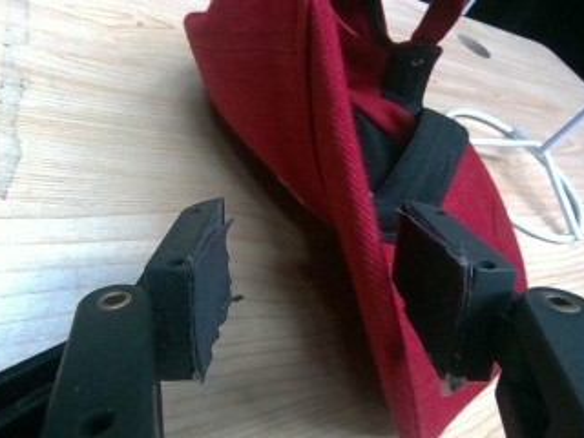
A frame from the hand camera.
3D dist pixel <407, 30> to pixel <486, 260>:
42.1 cm.
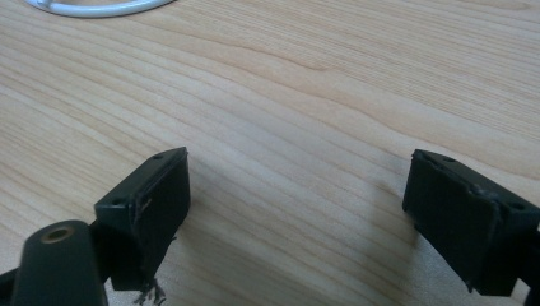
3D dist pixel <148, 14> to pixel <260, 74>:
8.3 cm.
